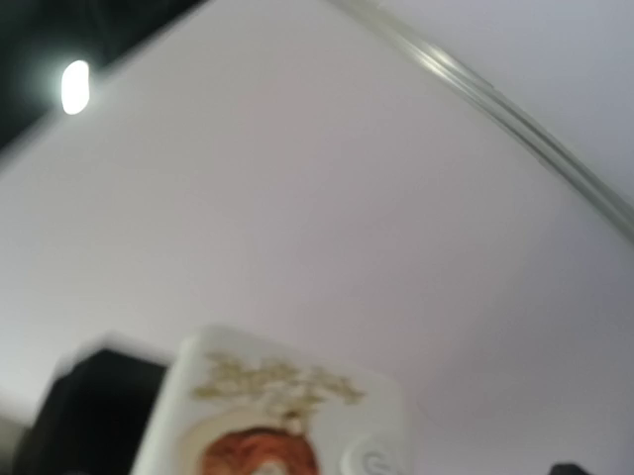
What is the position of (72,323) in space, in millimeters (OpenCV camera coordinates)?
(-282, 100, 558)

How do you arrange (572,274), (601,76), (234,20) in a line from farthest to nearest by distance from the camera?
(234,20)
(572,274)
(601,76)

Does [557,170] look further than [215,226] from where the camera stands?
Yes

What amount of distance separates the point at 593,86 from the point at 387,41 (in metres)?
0.310

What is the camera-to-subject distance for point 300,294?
1.985 ft

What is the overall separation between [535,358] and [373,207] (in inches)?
11.42

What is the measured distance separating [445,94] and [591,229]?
0.294m

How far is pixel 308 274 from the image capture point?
614 mm

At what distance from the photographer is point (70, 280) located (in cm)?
57.3

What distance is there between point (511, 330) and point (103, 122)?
60.6 centimetres

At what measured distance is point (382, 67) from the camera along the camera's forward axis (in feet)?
2.376

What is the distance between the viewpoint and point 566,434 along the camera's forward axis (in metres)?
0.591

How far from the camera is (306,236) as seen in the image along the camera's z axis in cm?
62.9

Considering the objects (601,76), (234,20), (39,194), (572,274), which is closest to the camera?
(601,76)

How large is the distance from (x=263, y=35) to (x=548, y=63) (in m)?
0.406

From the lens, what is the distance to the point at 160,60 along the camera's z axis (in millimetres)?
687

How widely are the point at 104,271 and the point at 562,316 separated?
1.948 ft

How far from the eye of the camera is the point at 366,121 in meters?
0.691

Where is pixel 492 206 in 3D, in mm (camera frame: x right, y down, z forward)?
(249, -44, 673)

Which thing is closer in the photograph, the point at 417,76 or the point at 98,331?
the point at 98,331

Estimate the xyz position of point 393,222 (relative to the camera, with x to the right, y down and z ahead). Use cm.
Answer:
(10.6, -2.0, 64.9)

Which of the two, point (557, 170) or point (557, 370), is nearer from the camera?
point (557, 370)

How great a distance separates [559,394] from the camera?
0.605 meters
